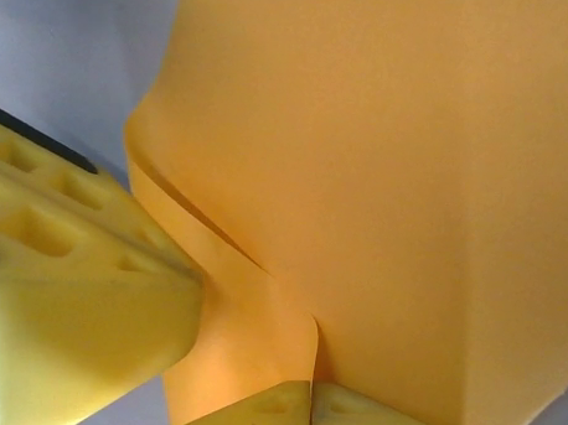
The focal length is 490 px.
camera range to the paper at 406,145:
3.0 inches
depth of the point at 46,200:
3.3 inches
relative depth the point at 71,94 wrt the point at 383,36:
2.5 inches
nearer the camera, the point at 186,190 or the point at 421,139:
the point at 421,139
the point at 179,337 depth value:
3.6 inches
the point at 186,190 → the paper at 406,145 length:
2.2 inches
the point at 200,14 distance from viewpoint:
4.0 inches
